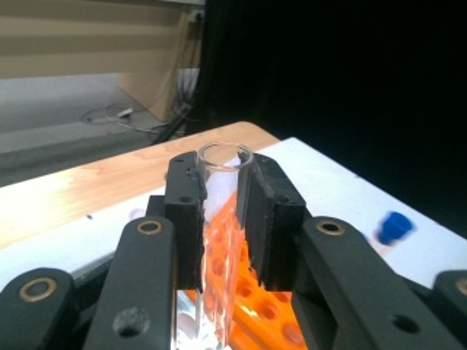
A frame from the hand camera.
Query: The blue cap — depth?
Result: ~20.0cm
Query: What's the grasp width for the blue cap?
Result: ~1.6cm
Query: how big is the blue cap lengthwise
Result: ~2.2cm
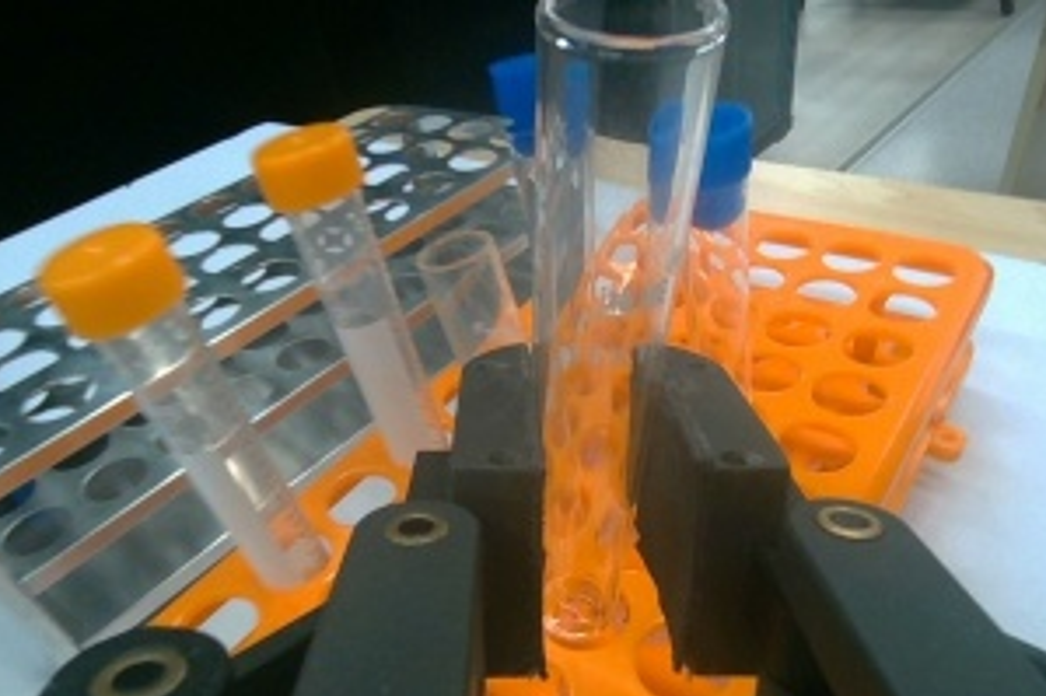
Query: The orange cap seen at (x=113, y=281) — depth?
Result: ~12.2cm
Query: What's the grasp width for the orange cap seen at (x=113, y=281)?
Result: ~2.0cm
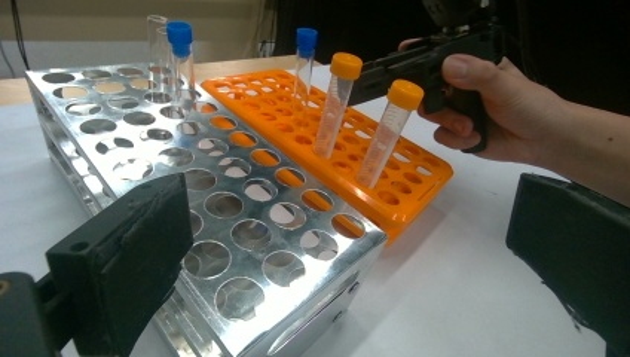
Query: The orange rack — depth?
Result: ~34.2cm
